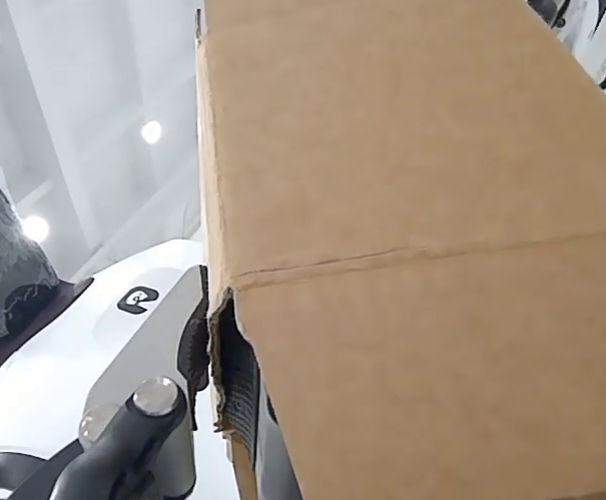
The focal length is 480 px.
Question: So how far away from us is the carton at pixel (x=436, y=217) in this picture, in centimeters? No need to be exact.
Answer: 8 centimeters.

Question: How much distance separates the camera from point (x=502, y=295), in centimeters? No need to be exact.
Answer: 8 centimeters.

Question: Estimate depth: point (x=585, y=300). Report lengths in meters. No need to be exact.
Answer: 0.07 meters.

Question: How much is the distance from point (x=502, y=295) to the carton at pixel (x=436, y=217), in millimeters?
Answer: 17 millimeters.

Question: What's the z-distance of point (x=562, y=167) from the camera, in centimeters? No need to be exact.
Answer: 8 centimeters.

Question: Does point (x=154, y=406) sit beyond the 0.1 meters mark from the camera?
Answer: Nope.

